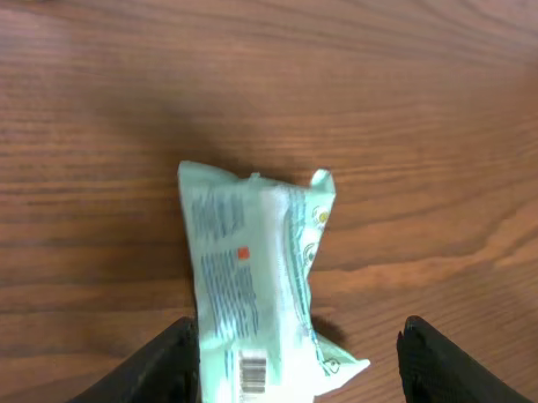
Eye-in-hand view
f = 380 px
From the wrist camera view, how far is the mint-green soft packet from the fingertips?
Approximately 8.2 cm.
